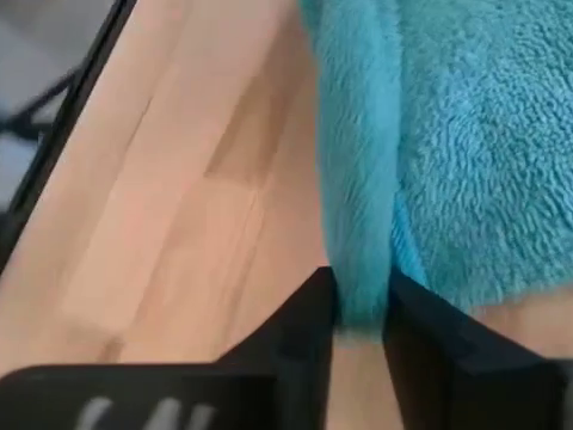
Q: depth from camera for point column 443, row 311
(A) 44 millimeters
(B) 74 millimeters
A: (B) 74 millimeters
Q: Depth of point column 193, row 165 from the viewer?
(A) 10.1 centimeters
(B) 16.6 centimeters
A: (B) 16.6 centimeters
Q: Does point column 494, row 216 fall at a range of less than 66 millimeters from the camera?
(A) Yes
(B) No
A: (B) No
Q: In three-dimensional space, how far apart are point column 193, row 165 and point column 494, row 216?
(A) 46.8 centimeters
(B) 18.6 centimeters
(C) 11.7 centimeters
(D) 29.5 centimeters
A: (C) 11.7 centimeters
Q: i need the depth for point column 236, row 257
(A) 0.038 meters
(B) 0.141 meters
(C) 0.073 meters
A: (B) 0.141 meters
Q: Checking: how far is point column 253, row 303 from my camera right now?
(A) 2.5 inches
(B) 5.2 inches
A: (B) 5.2 inches
